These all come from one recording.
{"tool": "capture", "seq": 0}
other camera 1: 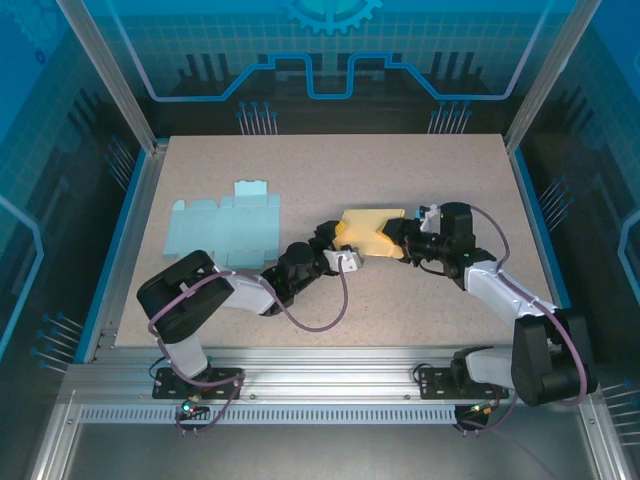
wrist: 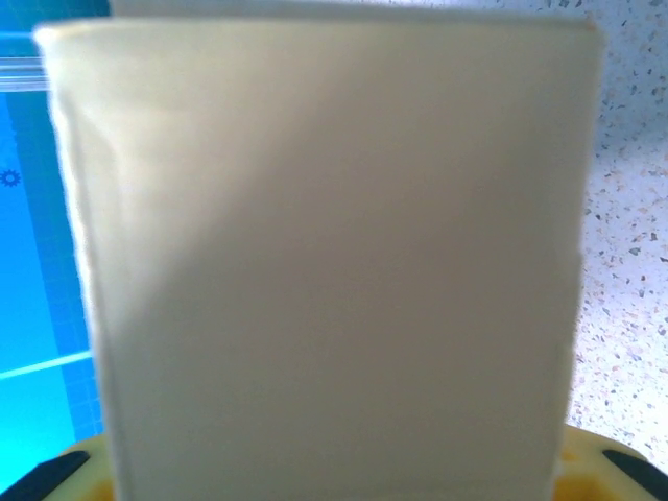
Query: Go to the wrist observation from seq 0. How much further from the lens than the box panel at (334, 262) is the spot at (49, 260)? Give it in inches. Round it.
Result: 26
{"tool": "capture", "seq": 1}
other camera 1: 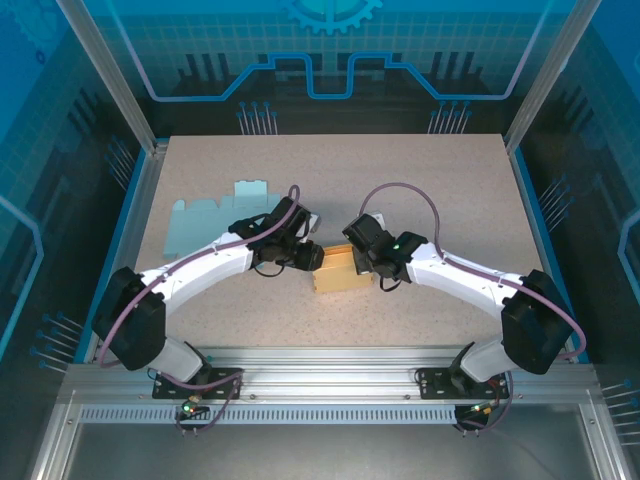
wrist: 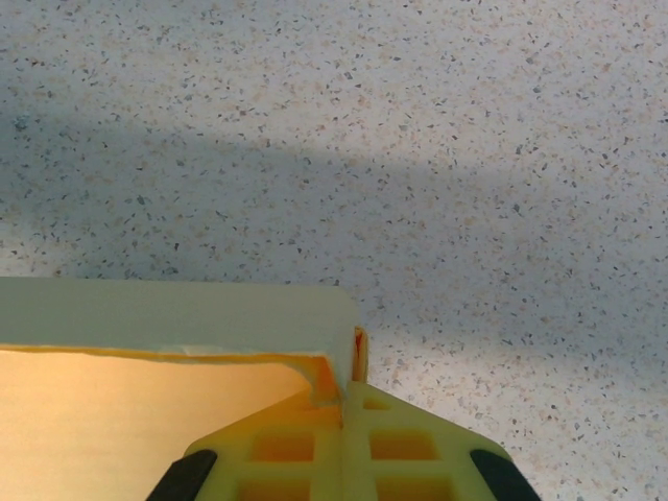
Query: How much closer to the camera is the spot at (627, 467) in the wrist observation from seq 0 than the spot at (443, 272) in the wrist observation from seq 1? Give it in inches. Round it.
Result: 6
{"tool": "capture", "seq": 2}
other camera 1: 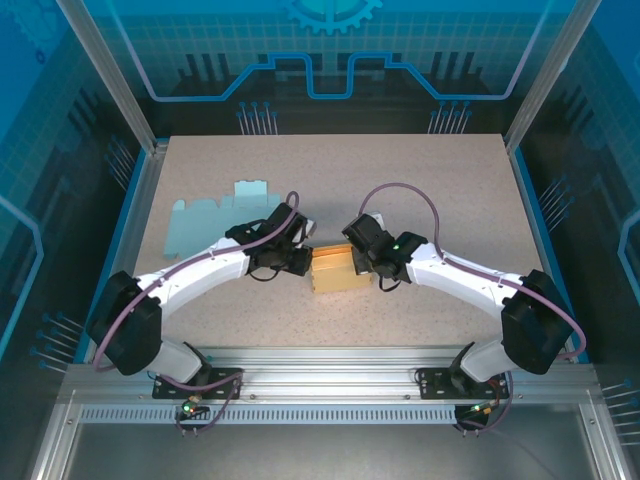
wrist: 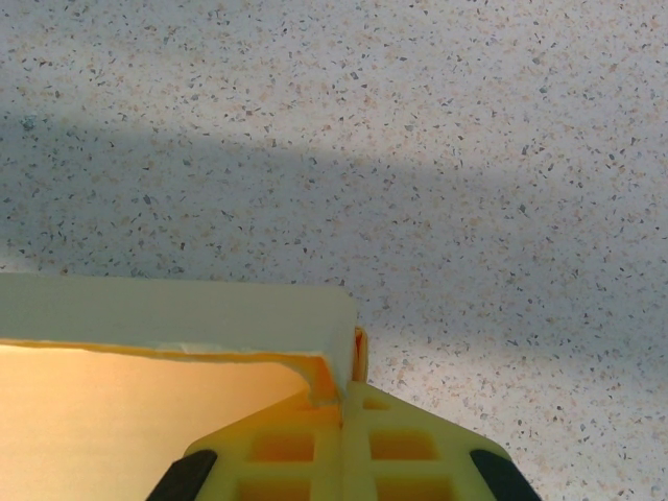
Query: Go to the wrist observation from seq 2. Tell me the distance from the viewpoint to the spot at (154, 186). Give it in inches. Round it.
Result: 8
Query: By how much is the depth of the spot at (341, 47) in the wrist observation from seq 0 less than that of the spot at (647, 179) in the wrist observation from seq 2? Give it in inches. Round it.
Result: 7
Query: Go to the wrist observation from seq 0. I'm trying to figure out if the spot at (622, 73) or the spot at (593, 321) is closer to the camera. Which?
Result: spot at (622, 73)
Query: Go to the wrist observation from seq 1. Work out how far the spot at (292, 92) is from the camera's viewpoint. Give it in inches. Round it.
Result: 8
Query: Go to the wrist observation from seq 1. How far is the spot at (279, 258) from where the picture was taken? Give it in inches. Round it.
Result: 8
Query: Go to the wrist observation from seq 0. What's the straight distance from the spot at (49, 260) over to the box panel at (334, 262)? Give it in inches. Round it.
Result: 32
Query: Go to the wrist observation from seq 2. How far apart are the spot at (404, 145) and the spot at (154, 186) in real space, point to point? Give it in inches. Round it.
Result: 5
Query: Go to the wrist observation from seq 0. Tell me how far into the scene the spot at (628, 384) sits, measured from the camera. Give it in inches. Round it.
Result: 7
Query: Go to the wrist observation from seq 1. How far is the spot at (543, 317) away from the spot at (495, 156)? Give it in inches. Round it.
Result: 3
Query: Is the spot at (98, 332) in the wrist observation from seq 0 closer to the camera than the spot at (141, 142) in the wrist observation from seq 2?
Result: yes
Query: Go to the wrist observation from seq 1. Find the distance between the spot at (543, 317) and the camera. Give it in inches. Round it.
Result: 8
